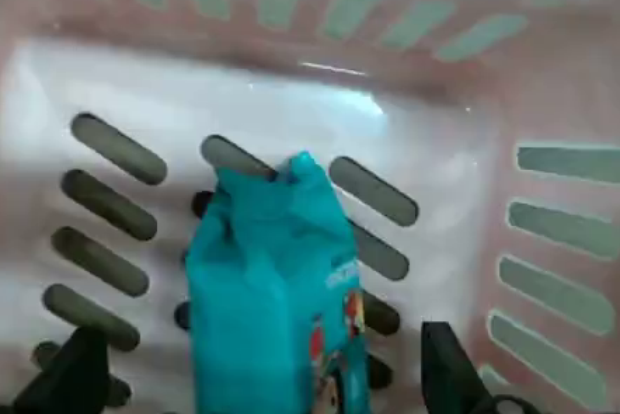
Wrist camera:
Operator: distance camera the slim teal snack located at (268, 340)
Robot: About 126mm from the camera.
